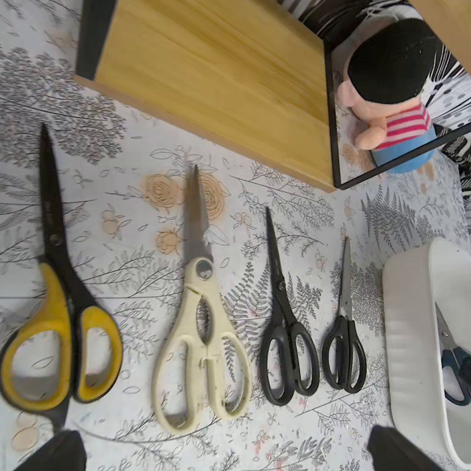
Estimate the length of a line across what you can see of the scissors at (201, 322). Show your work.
Actual size ≈ 16.5 cm
Opposite edges: (201, 186), (201, 411)
Apparent size = 411 − 186 = 225 px
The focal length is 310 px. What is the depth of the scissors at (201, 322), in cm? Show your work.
Distance from the camera = focal length × actual size / apparent size = 310 × 16.5 / 225 = 22.7 cm
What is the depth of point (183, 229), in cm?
25.4
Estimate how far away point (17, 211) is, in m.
0.189
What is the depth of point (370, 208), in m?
0.431
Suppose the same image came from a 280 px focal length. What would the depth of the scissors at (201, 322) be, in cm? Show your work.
Distance from the camera = focal length × actual size / apparent size = 280 × 16.5 / 225 = 20.5 cm
